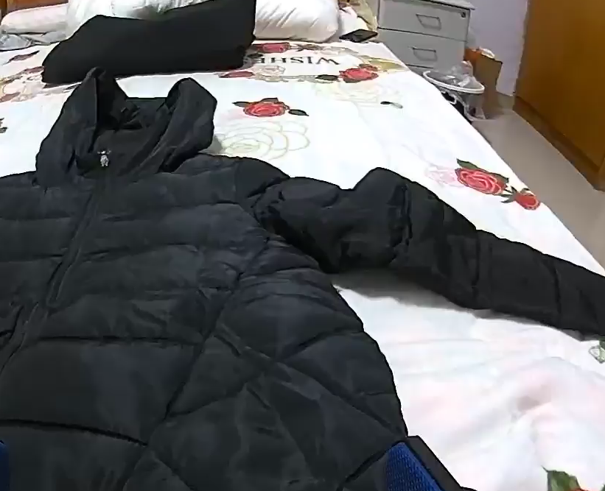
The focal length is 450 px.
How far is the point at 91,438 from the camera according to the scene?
203 mm

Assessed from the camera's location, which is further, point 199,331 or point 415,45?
point 415,45

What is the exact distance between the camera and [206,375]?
0.842ft

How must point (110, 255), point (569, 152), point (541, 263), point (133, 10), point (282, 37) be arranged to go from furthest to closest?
1. point (569, 152)
2. point (282, 37)
3. point (133, 10)
4. point (541, 263)
5. point (110, 255)

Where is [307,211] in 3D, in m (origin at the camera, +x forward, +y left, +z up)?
(0.445, -0.006, 0.033)

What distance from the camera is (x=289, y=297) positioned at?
1.065ft

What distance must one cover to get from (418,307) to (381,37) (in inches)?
56.13

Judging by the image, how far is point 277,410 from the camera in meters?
0.232

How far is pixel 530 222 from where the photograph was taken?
58.9cm

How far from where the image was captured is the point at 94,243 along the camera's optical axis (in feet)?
1.340

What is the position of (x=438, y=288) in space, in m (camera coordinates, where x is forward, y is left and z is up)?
(0.409, -0.128, -0.036)

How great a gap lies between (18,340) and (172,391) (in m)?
0.129

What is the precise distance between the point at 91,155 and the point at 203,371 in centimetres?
40.4

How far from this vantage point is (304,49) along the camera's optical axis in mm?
1228

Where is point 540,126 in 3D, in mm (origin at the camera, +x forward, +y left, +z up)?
(2014, -1223, 624)

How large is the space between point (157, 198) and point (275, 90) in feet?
1.750

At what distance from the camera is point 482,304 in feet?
1.326

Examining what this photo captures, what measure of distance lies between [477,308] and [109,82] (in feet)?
2.056

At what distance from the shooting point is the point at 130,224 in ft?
1.435

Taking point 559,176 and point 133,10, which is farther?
point 559,176

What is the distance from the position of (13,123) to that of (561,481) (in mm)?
1023

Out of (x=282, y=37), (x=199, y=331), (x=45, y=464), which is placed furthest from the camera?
(x=282, y=37)
